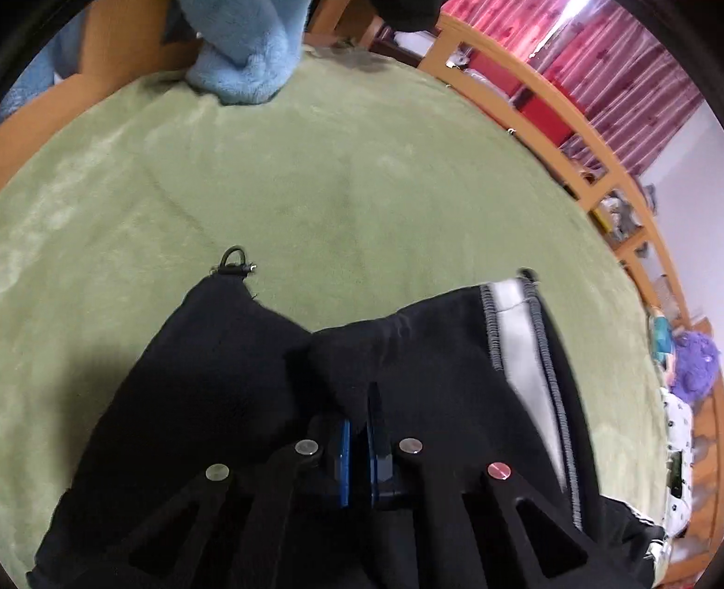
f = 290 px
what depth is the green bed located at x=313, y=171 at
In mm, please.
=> Its depth is about 217 mm.
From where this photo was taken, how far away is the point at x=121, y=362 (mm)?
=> The depth is 92 mm.
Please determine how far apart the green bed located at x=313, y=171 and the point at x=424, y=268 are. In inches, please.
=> 4.7 in
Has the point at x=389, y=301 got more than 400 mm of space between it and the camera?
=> Nope
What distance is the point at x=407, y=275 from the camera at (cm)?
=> That's 19.8 cm.
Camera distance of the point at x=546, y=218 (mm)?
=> 459 mm.
